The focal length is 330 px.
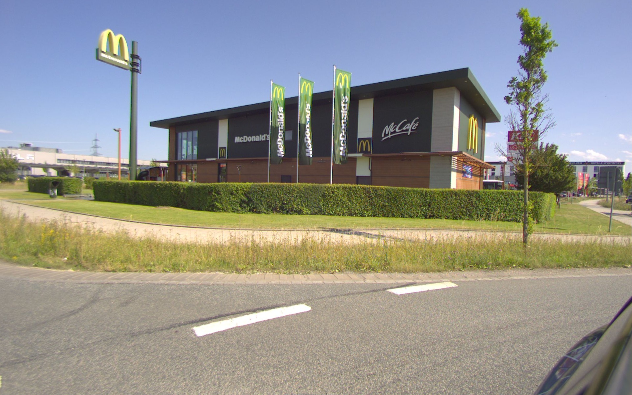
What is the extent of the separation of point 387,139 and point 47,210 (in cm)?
2257

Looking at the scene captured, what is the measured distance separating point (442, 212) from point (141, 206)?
17301 millimetres

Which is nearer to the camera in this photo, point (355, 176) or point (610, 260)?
point (610, 260)

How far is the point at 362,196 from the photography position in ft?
55.9

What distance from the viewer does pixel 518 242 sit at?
28.4 ft

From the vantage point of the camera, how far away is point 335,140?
2419 cm

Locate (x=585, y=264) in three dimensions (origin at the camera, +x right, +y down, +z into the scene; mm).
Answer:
(6091, 1525, 7283)

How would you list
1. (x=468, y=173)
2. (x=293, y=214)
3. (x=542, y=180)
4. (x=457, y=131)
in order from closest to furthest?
(x=293, y=214) → (x=457, y=131) → (x=468, y=173) → (x=542, y=180)

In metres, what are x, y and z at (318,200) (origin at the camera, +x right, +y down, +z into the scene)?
(0.33, 0.33, 16.90)

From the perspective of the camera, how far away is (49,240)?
7742mm

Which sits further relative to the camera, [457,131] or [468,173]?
[468,173]

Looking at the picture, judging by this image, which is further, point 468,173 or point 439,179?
point 468,173

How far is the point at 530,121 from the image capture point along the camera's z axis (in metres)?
8.67

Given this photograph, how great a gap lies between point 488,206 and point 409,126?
9532 mm

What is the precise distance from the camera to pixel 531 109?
28.9ft

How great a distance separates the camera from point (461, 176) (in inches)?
1009

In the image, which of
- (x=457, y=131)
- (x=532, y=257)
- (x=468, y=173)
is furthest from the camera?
(x=468, y=173)

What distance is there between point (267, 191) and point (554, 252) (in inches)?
476

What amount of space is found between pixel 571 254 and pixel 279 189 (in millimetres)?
11987

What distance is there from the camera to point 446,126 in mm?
23629

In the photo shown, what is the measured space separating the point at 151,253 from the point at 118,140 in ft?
81.9

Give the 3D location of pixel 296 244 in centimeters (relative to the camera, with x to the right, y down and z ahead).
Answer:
(-39, 119, 806)

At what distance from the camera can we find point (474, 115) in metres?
27.6
